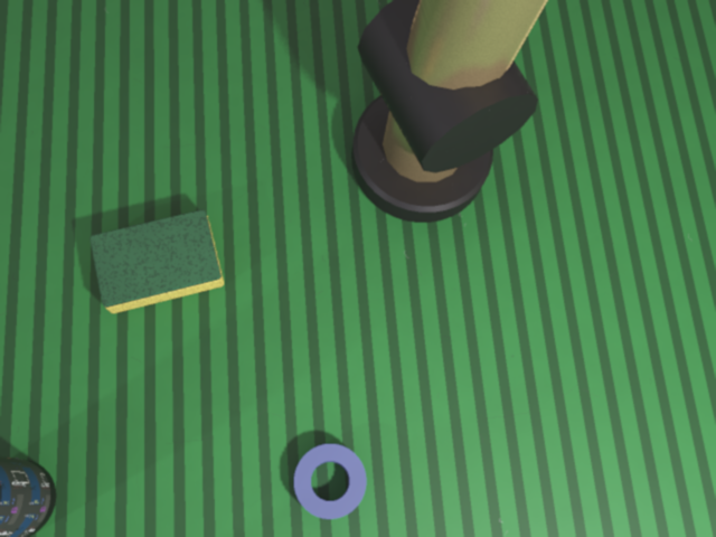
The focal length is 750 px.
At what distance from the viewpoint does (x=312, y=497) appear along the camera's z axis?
0.60m

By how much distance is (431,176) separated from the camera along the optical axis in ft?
2.18

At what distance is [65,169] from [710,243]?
0.61m

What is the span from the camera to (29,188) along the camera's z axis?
68.8 cm

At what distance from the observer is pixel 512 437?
649mm

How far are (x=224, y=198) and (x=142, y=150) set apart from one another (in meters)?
0.09

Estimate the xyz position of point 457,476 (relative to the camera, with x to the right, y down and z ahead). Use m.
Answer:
(0.084, 0.177, 0.636)

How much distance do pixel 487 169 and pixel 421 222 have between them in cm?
7.7

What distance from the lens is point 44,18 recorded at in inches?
29.18

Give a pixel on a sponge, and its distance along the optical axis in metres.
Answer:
(156, 261), 0.646 metres

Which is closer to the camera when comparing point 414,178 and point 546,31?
point 414,178

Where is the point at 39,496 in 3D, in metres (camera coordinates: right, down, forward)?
(-0.244, 0.175, 0.573)

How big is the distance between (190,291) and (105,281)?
7.2cm

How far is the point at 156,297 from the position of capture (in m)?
0.65

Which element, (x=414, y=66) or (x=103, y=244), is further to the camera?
(x=103, y=244)

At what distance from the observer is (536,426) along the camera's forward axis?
65.3 cm

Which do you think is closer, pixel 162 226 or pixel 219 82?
pixel 162 226

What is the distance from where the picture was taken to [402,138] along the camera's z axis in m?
0.62
